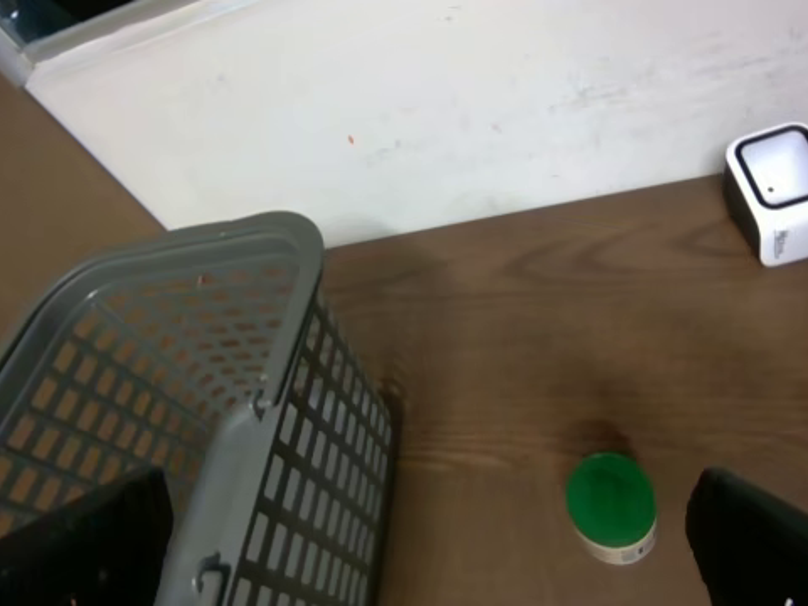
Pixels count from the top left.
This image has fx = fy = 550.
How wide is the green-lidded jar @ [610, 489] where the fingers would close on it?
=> 0.062 meters
